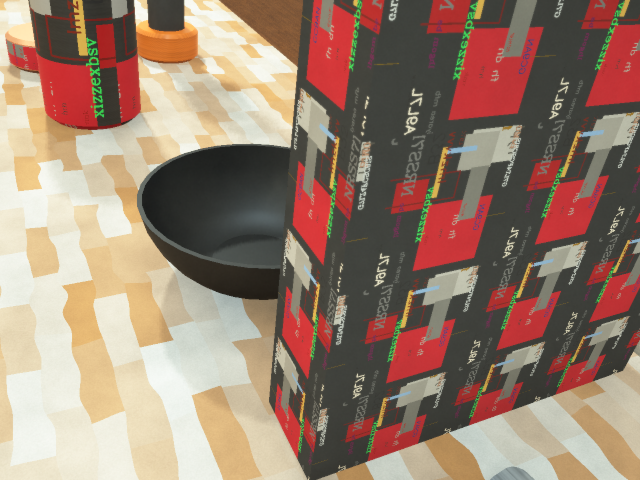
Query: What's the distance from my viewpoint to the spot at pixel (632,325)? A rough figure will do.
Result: roughly 344 mm
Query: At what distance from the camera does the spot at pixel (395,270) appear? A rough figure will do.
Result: roughly 230 mm
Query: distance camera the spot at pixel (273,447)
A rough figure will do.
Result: roughly 302 mm
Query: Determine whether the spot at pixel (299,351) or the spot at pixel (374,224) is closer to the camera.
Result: the spot at pixel (374,224)
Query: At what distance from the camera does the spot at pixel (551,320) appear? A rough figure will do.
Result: roughly 302 mm
